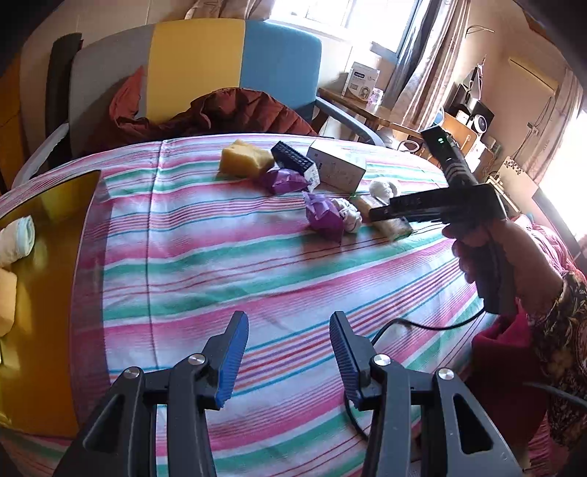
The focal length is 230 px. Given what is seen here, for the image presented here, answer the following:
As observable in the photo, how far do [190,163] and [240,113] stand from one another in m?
0.311

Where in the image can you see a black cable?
(436,328)

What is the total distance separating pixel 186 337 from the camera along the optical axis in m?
0.155

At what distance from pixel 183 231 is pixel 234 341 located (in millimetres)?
167

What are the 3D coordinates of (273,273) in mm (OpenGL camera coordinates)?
(-14, -17, -211)

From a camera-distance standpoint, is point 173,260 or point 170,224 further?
point 170,224

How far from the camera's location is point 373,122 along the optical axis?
33.16 inches

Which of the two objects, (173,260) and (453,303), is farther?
(453,303)

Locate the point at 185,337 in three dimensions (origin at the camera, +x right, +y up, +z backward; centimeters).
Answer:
(-8.1, -6.4, -15.5)

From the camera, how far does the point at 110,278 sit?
6.46 inches

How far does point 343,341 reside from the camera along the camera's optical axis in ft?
0.297

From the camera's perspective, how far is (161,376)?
2.68 inches

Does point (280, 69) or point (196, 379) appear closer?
point (196, 379)

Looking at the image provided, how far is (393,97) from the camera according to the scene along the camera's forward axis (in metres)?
1.229

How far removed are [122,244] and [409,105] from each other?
5.863 ft

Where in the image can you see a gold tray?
(40, 275)

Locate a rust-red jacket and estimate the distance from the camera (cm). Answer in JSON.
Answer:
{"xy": [228, 114], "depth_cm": 49.8}

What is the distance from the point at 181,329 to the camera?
15.8 centimetres

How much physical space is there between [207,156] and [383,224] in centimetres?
29.3

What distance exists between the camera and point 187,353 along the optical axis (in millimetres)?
147
